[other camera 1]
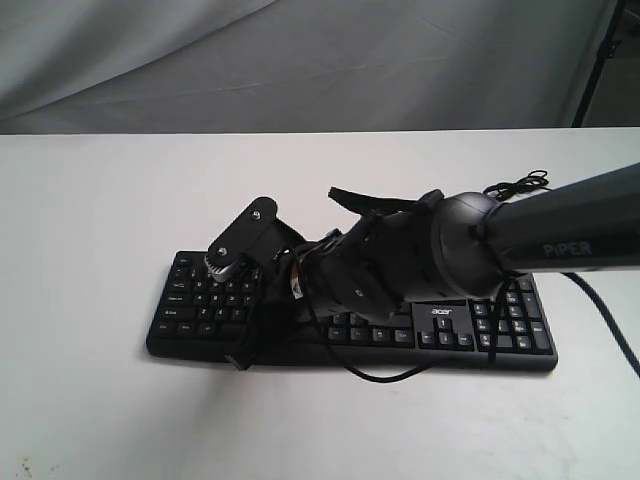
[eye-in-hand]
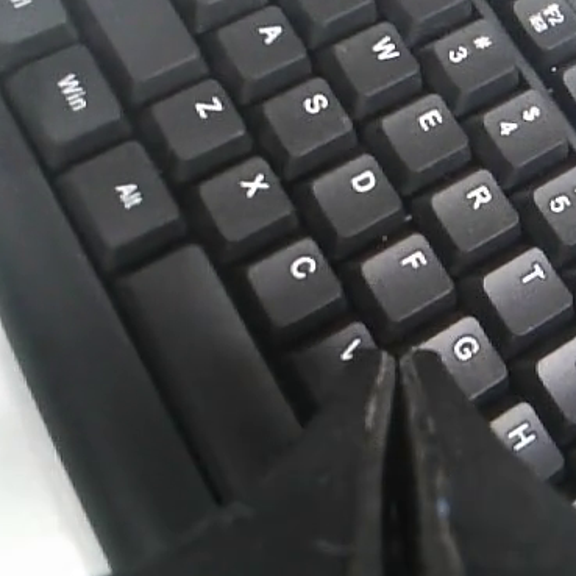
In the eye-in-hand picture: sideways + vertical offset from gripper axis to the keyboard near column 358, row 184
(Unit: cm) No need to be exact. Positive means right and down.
(-1, -3)
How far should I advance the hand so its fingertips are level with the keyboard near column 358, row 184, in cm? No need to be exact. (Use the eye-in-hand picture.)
5
